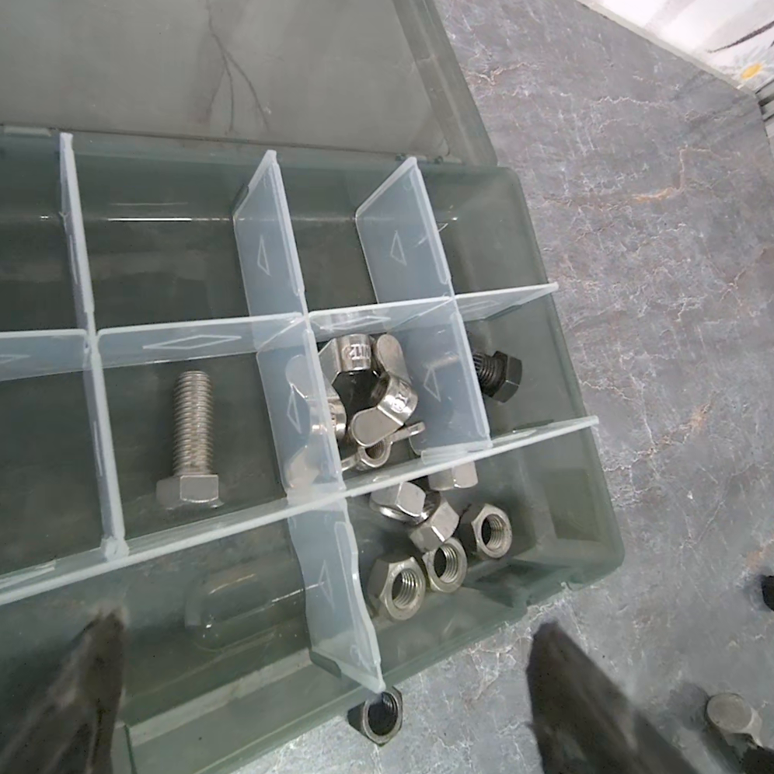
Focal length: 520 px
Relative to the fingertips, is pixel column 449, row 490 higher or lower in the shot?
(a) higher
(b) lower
(a) higher
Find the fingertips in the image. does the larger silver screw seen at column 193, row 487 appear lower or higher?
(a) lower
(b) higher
(b) higher
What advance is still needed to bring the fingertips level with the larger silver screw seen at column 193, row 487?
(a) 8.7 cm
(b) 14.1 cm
(a) 8.7 cm
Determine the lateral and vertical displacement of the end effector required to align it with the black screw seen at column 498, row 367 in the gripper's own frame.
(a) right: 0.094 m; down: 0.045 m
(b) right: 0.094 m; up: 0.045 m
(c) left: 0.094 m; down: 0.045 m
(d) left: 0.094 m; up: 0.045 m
(a) right: 0.094 m; down: 0.045 m
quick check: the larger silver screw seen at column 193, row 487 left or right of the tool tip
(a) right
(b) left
(b) left
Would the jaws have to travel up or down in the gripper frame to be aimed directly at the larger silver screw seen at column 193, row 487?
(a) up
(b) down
(b) down
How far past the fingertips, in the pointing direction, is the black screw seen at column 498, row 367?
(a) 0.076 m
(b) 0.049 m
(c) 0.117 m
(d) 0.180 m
(d) 0.180 m
